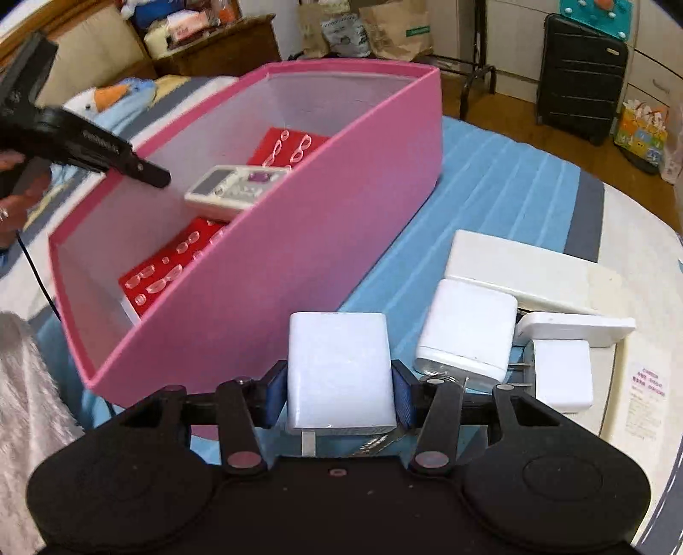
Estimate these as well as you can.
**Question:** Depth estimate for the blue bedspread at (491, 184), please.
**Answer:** around 25.9 cm

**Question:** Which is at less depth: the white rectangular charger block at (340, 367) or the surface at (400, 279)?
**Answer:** the white rectangular charger block at (340, 367)

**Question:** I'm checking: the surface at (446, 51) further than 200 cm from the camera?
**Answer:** no

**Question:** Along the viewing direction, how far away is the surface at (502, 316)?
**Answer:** around 16.4 cm

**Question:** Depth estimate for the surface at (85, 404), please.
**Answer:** around 21.6 cm

